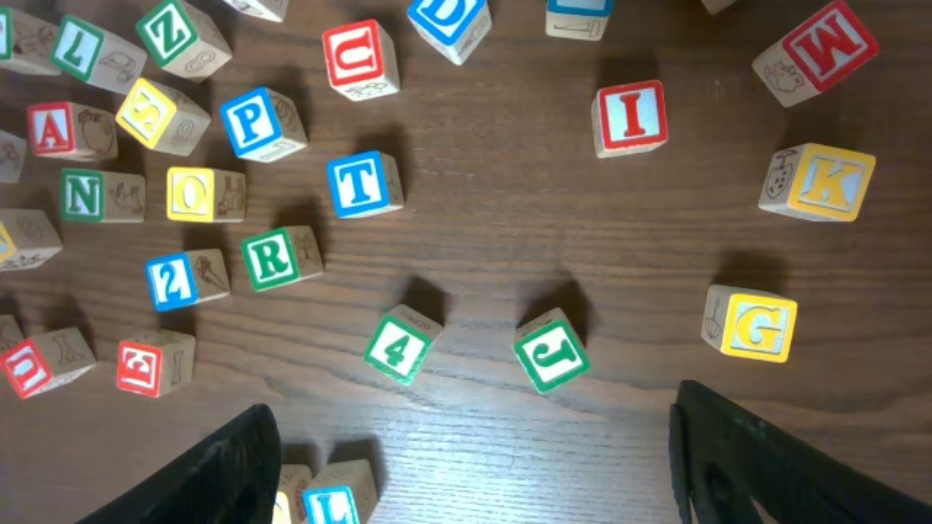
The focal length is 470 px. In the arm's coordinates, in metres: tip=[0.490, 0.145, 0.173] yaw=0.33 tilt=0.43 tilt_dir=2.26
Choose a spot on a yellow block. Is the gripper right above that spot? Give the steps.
Yellow block: at (147, 111)
Where the gripper would land: (512, 312)
Offset right in the image ≈ -0.204 m
Offset up in the image ≈ 0.113 m
Image right, in the arm's axes = (cos(yaw), sin(yaw)) = (cos(0.33), sin(0.33)) = (0.946, 0.324)
Image up, in the arm's axes = (-sin(yaw), cos(yaw)) = (-0.324, 0.946)
Move = offset right · image right + offset up · image up = -0.204 · (0.946, 0.324) + 0.113 · (-0.324, 0.946) = (-0.230, 0.041) m
Target = tip + move = (0.490, 0.145) + (-0.230, 0.041) = (0.260, 0.186) m
Distance to move = √((-0.230)² + 0.041²) = 0.234 m
Lined up (within 0.02 m)? 0.234 ≥ 0.02, so no
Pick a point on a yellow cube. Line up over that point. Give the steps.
Yellow cube: at (749, 319)
Where the gripper would land: (512, 312)
Offset right in the image ≈ 0.114 m
Offset up in the image ≈ 0.004 m
Image right, in the arm's axes = (cos(yaw), sin(yaw)) = (cos(0.33), sin(0.33)) = (0.946, 0.324)
Image up, in the arm's axes = (-sin(yaw), cos(yaw)) = (-0.324, 0.946)
Move = offset right · image right + offset up · image up = 0.114 · (0.946, 0.324) + 0.004 · (-0.324, 0.946) = (0.107, 0.041) m
Target = tip + move = (0.490, 0.145) + (0.107, 0.041) = (0.597, 0.186) m
Distance to move = √(0.107² + 0.041²) = 0.115 m
Lined up before moving (within 0.02 m)? 0.115 ≥ 0.02, so no
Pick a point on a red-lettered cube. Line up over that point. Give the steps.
Red-lettered cube: at (629, 106)
Where the gripper would land: (512, 312)
Offset right in the image ≈ 0.057 m
Offset up in the image ≈ 0.104 m
Image right, in the arm's axes = (cos(yaw), sin(yaw)) = (cos(0.33), sin(0.33)) = (0.946, 0.324)
Image up, in the arm's axes = (-sin(yaw), cos(yaw)) = (-0.324, 0.946)
Move = offset right · image right + offset up · image up = 0.057 · (0.946, 0.324) + 0.104 · (-0.324, 0.946) = (0.020, 0.117) m
Target = tip + move = (0.490, 0.145) + (0.020, 0.117) = (0.510, 0.262) m
Distance to move = √(0.020² + 0.117²) = 0.119 m
Lined up before moving (within 0.02 m)? 0.119 ≥ 0.02, so no
